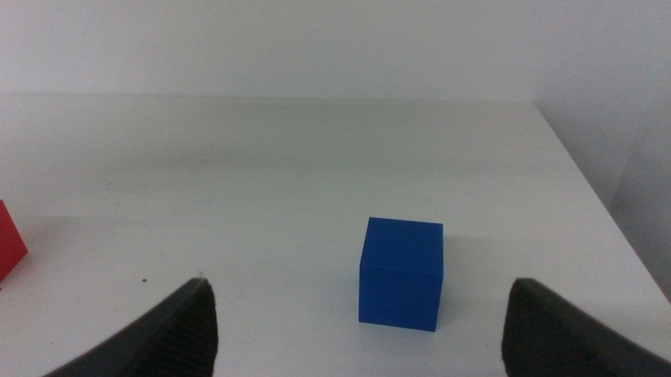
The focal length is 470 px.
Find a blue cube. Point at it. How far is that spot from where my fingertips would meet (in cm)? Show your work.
Where the fingertips would meet: at (362, 313), depth ≈ 11.9 cm
Blue cube: at (402, 273), depth ≈ 27.9 cm
Ahead = object depth − fingertip depth = 27.9 − 11.9 = 16.0 cm
Right of the fingertips ≈ 3.2 cm
Down from the fingertips ≈ 1.9 cm
Straight-line distance = √(ahead² + right² + down²) = √(16.0² + 3.2² + 1.9²) = 16.4 cm
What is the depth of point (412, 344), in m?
0.302
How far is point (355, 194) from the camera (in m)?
0.443
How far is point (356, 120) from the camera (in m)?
0.575
